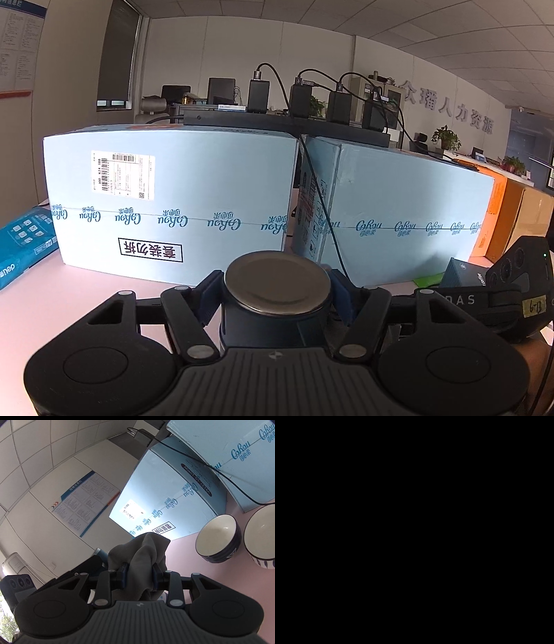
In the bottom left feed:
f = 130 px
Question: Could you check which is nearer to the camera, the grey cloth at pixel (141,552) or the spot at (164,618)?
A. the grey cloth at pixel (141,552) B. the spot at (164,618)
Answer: B. the spot at (164,618)

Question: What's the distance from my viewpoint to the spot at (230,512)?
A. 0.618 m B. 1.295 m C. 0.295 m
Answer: C. 0.295 m

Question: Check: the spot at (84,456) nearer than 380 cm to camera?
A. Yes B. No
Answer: A. Yes

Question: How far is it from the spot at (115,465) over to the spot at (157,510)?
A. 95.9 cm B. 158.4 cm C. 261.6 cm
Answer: C. 261.6 cm

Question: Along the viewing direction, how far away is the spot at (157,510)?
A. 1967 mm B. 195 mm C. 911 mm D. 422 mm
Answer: D. 422 mm

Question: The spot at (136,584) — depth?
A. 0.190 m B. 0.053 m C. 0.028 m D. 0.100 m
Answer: D. 0.100 m

